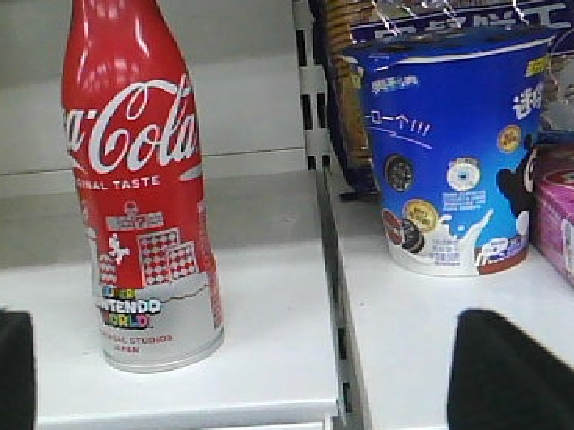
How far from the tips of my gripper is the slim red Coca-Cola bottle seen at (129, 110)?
7 in
